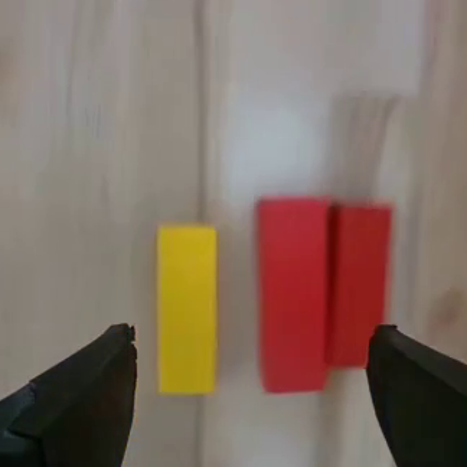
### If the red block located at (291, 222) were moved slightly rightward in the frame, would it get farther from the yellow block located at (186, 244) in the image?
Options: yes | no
yes

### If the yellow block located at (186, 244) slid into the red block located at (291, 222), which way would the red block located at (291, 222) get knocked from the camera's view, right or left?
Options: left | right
right

